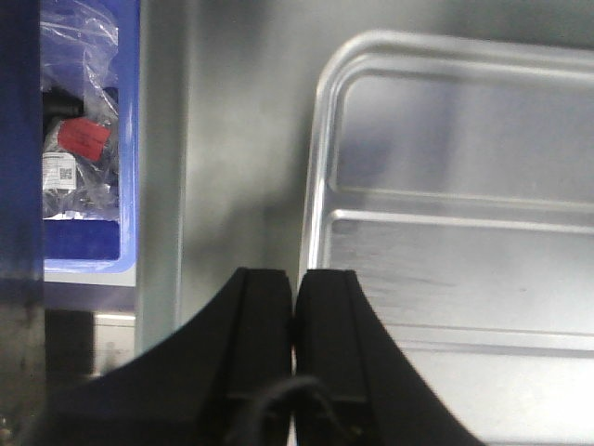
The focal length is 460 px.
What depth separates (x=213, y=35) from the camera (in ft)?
0.485

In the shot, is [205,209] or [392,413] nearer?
[392,413]

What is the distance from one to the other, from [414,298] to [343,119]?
0.218 feet

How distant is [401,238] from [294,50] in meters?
0.072

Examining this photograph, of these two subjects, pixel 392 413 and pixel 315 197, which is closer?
pixel 392 413

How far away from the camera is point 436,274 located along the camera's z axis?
0.518 ft

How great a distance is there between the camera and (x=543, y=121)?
0.496 feet

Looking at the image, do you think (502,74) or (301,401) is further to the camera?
(502,74)

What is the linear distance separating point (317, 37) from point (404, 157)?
0.048 m

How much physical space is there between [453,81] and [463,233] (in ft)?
0.167

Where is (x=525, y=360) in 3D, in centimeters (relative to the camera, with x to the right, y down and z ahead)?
(8.5, 5.6, 16.4)

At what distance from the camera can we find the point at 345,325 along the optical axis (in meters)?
0.090

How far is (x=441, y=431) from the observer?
61 millimetres

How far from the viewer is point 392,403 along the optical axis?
6.7 centimetres

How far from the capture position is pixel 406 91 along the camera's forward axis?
14.8 centimetres

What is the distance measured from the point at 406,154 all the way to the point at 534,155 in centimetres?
4.3

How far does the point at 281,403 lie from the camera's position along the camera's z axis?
77mm

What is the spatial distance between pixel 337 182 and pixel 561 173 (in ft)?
0.247

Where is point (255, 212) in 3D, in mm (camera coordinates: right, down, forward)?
(-11, 3, 157)

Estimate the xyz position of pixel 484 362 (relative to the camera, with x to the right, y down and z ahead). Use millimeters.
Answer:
(70, 57, 163)

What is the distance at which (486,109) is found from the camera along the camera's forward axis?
0.150 m
